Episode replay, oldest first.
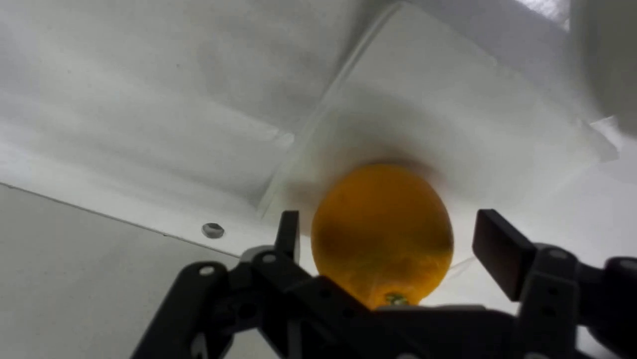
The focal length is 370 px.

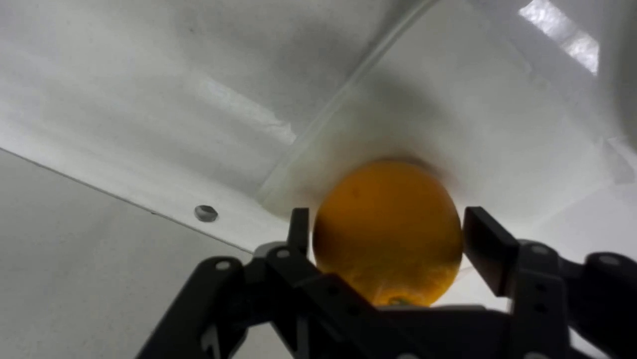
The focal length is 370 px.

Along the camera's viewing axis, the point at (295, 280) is 10.2 centimetres out.
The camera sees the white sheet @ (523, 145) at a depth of 16.2 centimetres.
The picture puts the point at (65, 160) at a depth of 18.1 centimetres.
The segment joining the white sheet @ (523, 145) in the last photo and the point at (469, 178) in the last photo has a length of 2.6 centimetres.
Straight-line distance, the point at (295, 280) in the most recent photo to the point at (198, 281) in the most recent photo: 2.8 centimetres.
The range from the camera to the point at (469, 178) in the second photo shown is 17.4 centimetres.
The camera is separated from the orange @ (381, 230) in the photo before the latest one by 14.2 centimetres.
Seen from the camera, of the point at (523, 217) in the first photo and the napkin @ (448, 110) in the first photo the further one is the point at (523, 217) in the first photo.
